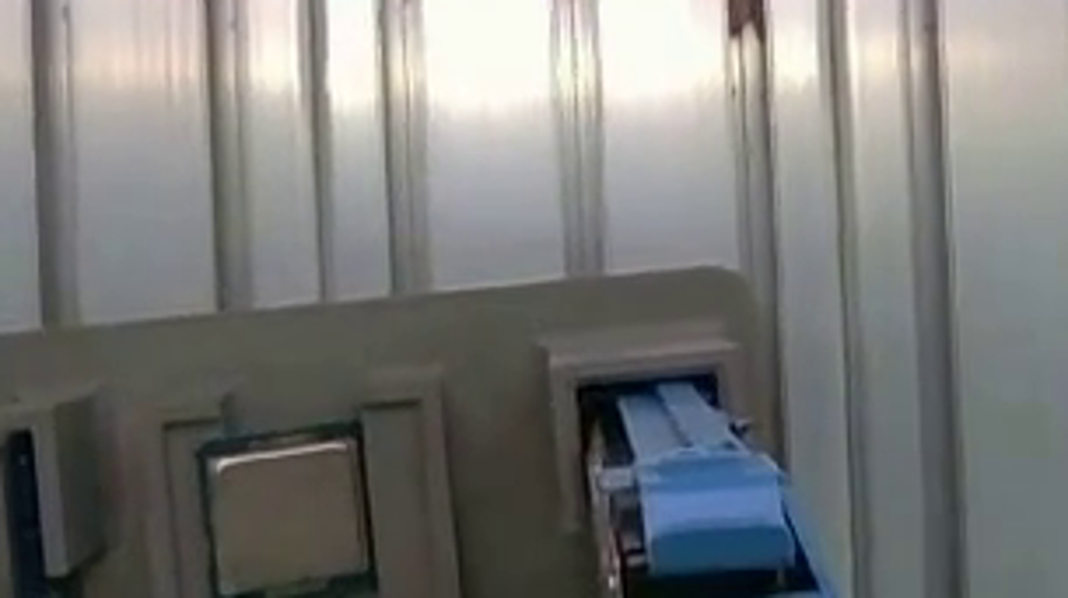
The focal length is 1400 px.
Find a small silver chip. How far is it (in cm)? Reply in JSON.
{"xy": [285, 494], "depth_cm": 29.6}
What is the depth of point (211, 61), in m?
0.320
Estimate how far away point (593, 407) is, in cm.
27.6
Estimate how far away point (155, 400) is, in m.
0.303
